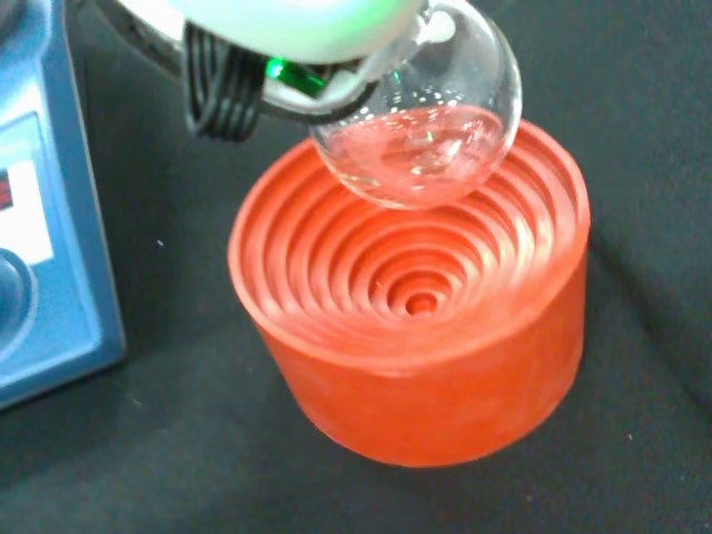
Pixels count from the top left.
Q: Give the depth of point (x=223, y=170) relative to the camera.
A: about 29.1cm
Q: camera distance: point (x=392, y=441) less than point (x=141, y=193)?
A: yes
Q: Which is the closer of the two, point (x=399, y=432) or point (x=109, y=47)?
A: point (x=399, y=432)
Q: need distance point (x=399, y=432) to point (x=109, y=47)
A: about 31.5cm
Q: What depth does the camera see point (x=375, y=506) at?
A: about 18.1cm
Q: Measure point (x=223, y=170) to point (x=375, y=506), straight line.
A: about 16.5cm
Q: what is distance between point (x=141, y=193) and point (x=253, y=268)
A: about 13.1cm
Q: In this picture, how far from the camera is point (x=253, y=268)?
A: about 18.4cm
